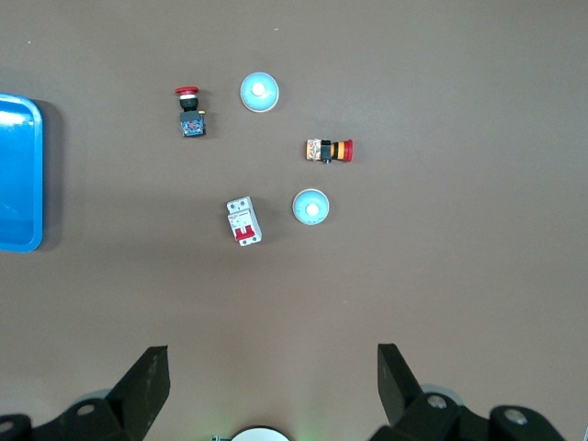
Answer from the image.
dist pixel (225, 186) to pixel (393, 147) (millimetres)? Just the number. 303
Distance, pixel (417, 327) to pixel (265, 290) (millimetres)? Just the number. 303
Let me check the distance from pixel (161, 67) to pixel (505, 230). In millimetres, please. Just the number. 672
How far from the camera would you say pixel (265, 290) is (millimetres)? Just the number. 667
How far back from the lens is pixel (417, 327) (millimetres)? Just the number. 685
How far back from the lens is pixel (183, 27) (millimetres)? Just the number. 578
